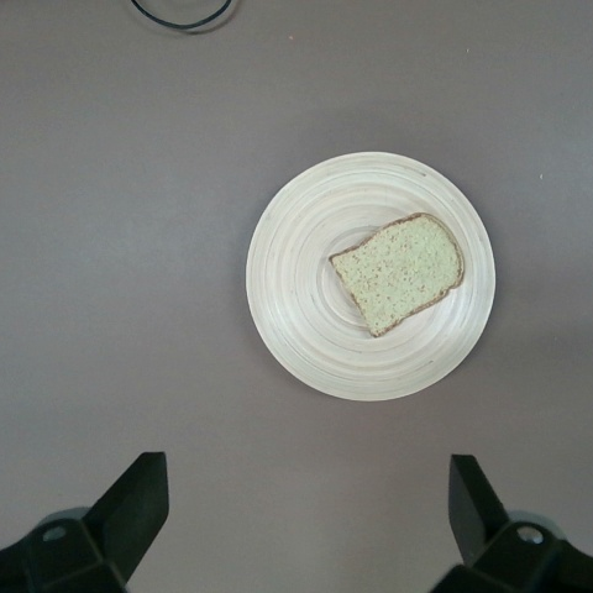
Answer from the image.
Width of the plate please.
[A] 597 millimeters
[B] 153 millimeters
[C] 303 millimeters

C

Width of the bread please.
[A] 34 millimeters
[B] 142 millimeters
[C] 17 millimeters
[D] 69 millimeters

B

